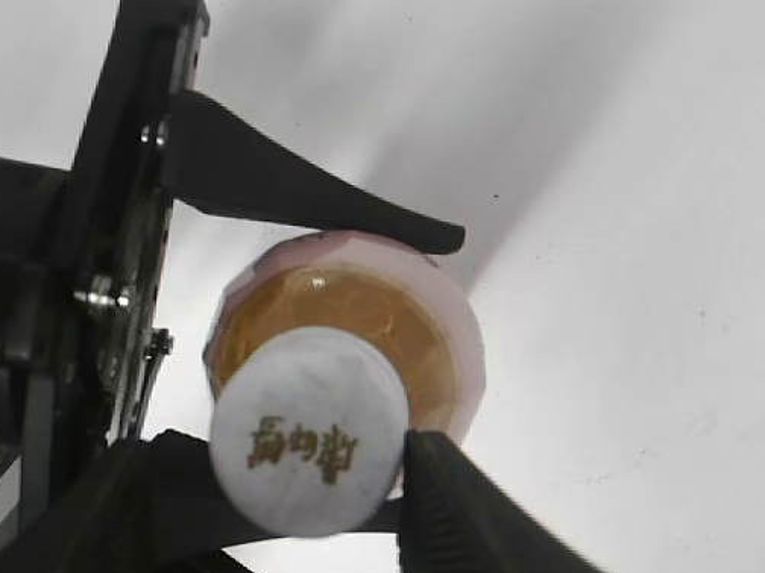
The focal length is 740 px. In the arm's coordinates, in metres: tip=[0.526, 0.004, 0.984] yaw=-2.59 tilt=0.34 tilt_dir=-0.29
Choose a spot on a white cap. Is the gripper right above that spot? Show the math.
White cap: pixel (311, 431)
Spot straight below the gripper: (276, 492)
Error right in the picture: about 0.008 m
Error up in the picture: about 0.014 m
Picture right, in the arm's axes = (cos(yaw), sin(yaw)) = (cos(-2.59), sin(-2.59)) = (-0.852, -0.524)
Picture up, in the arm's axes = (-sin(yaw), cos(yaw)) = (0.524, -0.852)
Move = error right * picture right + error up * picture up = 0.008 * (-0.852, -0.524) + 0.014 * (0.524, -0.852) = (0.001, -0.016) m
Target = tip + move = (0.526, 0.004) + (0.001, -0.016) = (0.527, -0.012) m
Length of the move = sqrt(0.001^2 + (-0.016)^2) = 0.016 m
Lined up (within 0.02 m)? 0.016 < 0.02, so yes
